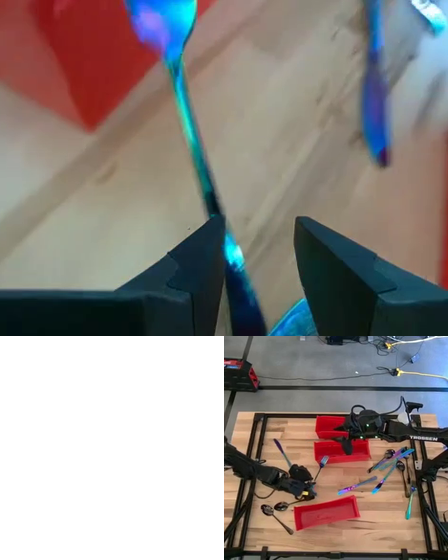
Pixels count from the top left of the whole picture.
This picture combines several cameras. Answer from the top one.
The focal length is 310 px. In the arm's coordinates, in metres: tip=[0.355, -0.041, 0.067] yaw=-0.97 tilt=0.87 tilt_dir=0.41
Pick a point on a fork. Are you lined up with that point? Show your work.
Fork: at (187, 135)
Going straight down, the gripper lands at: (216, 269)
Gap right in the picture ≈ -0.020 m
Gap up in the picture ≈ 0.080 m
Picture right, in the arm's axes = (cos(yaw), sin(yaw)) = (cos(-0.97), sin(-0.97)) = (0.565, -0.825)
Picture up, in the arm's axes = (-sin(yaw), cos(yaw)) = (0.825, 0.565)
Move = gap right · picture right + gap up · picture up = -0.020 · (0.565, -0.825) + 0.080 · (0.825, 0.565) = (0.055, 0.062) m
New position = tip + move = (0.355, -0.041) + (0.055, 0.062) = (0.410, 0.021) m
Length of the move = √(0.055² + 0.062²) = 0.083 m
Lined up (within 0.02 m)? 0.083 ≥ 0.02, so no
